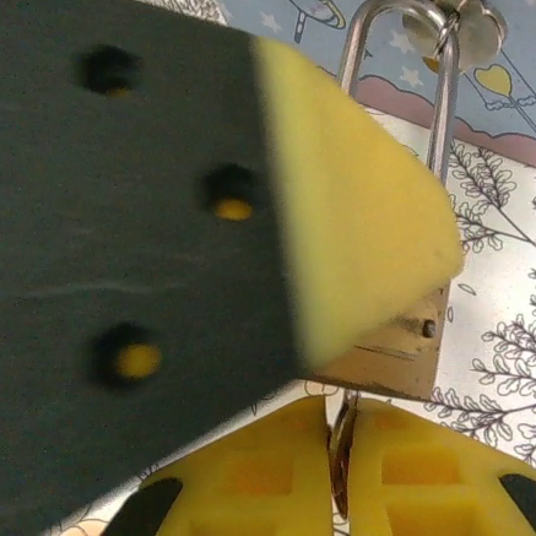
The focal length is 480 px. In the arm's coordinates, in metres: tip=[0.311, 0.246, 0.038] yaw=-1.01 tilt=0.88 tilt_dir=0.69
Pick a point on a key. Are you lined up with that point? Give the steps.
Key: at (339, 429)
Going straight down, the gripper lands at: (339, 423)
Error right in the image ≈ 0.002 m
Error up in the image ≈ -0.002 m
Image right, in the arm's axes = (cos(yaw), sin(yaw)) = (cos(-1.01), sin(-1.01)) = (0.532, -0.847)
Image up, in the arm's axes = (-sin(yaw), cos(yaw)) = (0.847, 0.532)
Move = error right * image right + error up * image up = 0.002 * (0.532, -0.847) + (-0.002) * (0.847, 0.532) = (-0.001, -0.003) m
Target = tip + move = (0.311, 0.246) + (-0.001, -0.003) = (0.310, 0.243) m
Distance to move = sqrt((-0.001)^2 + (-0.003)^2) = 0.003 m
Lined up (within 0.02 m)? 0.003 < 0.02, so yes
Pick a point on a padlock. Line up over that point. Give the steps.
Padlock: at (398, 340)
Going straight down, the gripper lands at: (339, 423)
Error right in the image ≈ 0.013 m
Error up in the image ≈ 0.010 m
Image right, in the arm's axes = (cos(yaw), sin(yaw)) = (cos(-1.01), sin(-1.01)) = (0.532, -0.847)
Image up, in the arm's axes = (-sin(yaw), cos(yaw)) = (0.847, 0.532)
Move = error right * image right + error up * image up = 0.013 * (0.532, -0.847) + 0.010 * (0.847, 0.532) = (0.015, -0.006) m
Target = tip + move = (0.311, 0.246) + (0.015, -0.006) = (0.326, 0.240) m
Distance to move = sqrt(0.015^2 + (-0.006)^2) = 0.016 m
Lined up before the move (within 0.02 m)? 0.016 < 0.02, so yes
